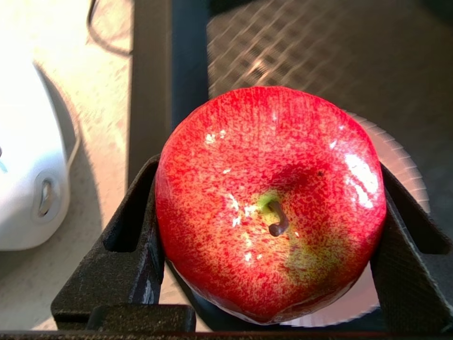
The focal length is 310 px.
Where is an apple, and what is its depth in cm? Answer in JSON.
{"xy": [272, 199], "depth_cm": 8.2}
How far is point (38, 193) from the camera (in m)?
0.168
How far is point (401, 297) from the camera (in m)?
0.080
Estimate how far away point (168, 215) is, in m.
0.083
